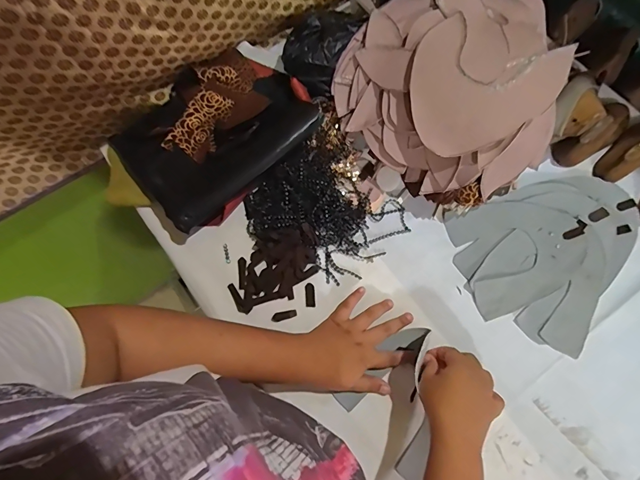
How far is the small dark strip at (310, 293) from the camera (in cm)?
48.0
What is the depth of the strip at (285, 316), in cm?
47.3
